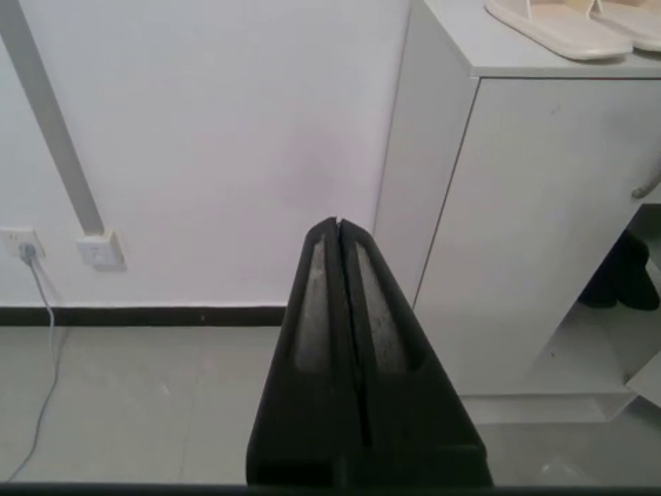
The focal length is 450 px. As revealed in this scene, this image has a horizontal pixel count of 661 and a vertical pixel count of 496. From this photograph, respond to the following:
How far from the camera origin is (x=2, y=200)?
91.5cm

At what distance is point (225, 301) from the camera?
1.194 m

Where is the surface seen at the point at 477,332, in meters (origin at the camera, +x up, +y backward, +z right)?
(-0.154, -0.832, 0.263)

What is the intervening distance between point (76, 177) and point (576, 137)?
34.32 inches

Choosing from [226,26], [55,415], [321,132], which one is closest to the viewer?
[226,26]

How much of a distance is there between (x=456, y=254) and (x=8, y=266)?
1.046 meters

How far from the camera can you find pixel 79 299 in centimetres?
114.9

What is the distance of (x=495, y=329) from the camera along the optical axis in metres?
0.830

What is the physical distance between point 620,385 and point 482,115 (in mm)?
844

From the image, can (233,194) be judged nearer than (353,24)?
No

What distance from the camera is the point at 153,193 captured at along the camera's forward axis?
0.935 meters

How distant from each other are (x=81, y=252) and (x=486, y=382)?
0.943 metres

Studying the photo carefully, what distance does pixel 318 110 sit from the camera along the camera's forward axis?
838 millimetres

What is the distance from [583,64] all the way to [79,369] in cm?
123.1

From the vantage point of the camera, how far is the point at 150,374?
1131 millimetres

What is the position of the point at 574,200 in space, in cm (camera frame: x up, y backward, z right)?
(6.4, -62.5, 32.6)

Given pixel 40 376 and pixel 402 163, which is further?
pixel 40 376

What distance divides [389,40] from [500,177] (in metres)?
0.336

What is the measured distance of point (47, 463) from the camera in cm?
96.9

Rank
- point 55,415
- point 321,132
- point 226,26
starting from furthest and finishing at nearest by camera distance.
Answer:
point 55,415
point 321,132
point 226,26

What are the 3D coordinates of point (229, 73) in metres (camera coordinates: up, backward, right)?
(0.306, -0.781, -0.180)

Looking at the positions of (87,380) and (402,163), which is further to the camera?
(87,380)

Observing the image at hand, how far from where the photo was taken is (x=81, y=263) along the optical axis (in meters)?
1.057
